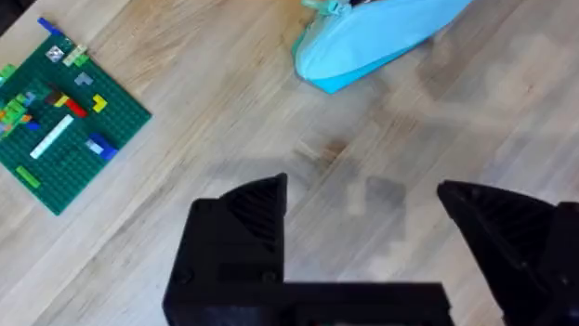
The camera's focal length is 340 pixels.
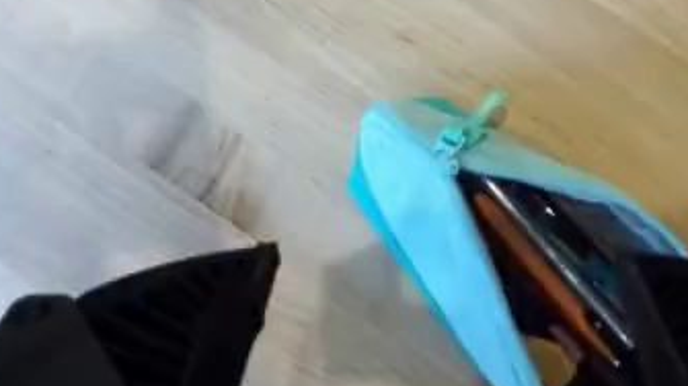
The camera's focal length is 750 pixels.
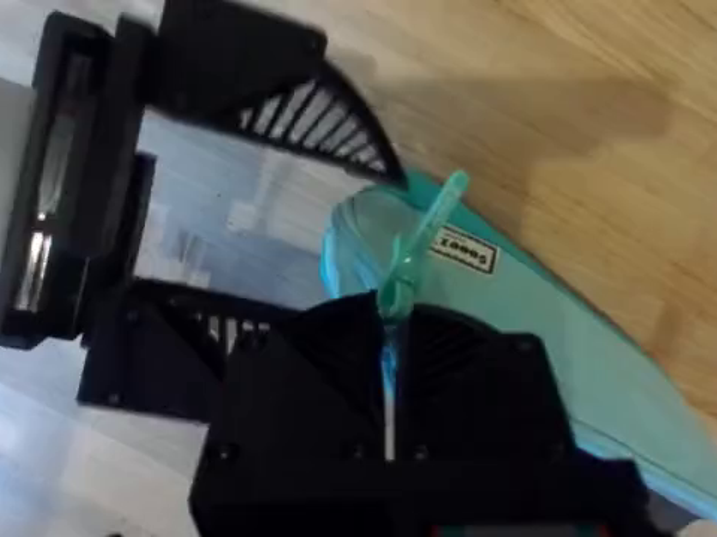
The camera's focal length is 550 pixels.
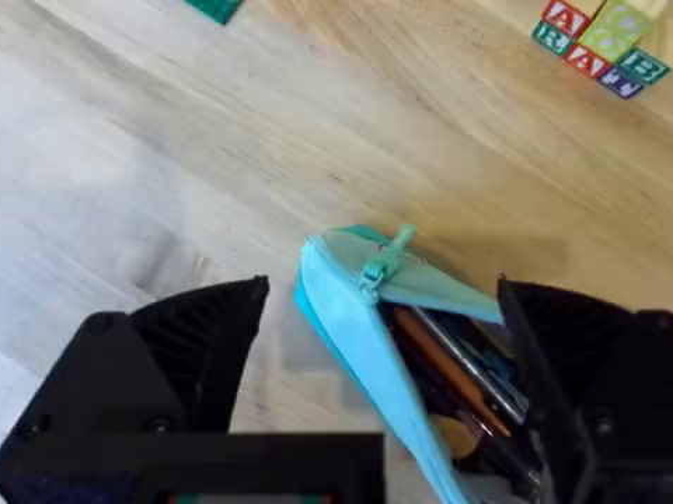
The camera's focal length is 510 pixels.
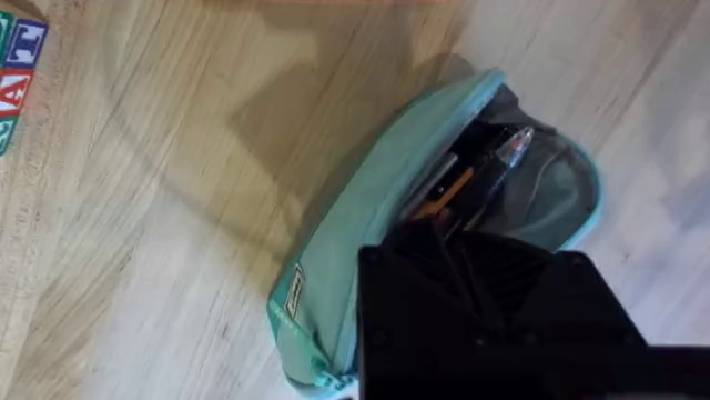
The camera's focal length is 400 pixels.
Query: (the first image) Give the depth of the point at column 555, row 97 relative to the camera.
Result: 16.1 inches
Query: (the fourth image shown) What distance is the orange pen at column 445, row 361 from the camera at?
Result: 13.0 inches
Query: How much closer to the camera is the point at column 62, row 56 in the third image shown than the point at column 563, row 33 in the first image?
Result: 10.3 inches
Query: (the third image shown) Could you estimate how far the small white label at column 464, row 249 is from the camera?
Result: 9.2 inches
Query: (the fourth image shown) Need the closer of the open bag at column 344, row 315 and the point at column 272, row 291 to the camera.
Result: the open bag at column 344, row 315
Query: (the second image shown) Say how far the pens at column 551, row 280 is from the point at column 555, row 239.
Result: 0.8 inches
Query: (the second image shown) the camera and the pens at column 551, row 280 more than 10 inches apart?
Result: yes
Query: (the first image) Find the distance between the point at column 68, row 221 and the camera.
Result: 15.4 inches
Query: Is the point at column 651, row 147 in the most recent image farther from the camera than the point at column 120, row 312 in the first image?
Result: no
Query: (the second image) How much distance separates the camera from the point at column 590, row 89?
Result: 16.7 inches
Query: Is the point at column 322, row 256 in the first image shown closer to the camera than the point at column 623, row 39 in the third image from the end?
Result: no
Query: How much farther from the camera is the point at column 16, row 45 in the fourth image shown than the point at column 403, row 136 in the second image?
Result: 2.2 inches
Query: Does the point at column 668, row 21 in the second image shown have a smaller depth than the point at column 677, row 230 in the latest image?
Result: no
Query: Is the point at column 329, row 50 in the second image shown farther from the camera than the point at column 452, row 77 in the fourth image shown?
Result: yes
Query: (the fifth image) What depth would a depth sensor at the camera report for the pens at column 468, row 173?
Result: 9.8 inches
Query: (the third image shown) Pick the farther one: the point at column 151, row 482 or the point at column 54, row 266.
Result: the point at column 151, row 482
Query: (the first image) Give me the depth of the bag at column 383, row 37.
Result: 14.1 inches
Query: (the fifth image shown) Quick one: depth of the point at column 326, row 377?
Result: 8.6 inches
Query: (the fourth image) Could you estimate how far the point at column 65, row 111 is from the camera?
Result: 15.8 inches
